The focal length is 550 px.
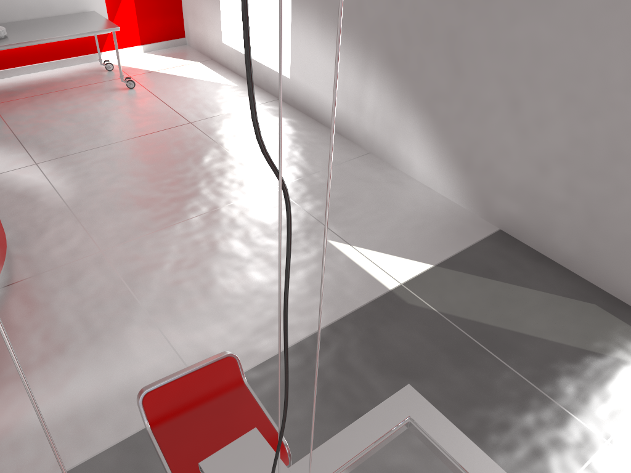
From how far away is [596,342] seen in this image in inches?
133

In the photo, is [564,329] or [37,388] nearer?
[37,388]

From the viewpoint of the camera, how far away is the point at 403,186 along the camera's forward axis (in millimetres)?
4751

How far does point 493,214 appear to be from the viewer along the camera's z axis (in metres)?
4.30

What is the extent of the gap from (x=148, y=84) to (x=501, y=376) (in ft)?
16.6

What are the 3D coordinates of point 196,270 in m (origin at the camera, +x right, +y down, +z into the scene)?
(-0.82, 0.23, 3.76)

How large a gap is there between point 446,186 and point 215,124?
95.6 inches

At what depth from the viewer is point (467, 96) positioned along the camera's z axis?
13.5ft

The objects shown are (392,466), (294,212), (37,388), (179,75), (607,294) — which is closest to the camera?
(392,466)

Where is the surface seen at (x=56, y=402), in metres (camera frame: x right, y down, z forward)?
(-1.36, 0.87, 2.87)

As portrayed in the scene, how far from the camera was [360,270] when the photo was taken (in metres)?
3.83

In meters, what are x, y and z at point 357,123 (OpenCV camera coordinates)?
(0.40, -1.08, 5.21)

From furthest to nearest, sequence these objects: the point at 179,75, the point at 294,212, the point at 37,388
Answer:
1. the point at 179,75
2. the point at 294,212
3. the point at 37,388

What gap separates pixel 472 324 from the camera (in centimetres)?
345

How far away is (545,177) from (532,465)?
199 centimetres

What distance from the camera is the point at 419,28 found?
4229 millimetres

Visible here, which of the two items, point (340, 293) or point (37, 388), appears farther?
point (340, 293)

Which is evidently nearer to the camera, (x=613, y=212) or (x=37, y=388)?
(x=37, y=388)

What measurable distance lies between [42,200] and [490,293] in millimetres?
3484

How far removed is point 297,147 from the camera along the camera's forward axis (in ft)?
17.2

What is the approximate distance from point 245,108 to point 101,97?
5.21 feet

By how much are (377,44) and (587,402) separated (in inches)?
125

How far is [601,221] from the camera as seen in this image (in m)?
3.61
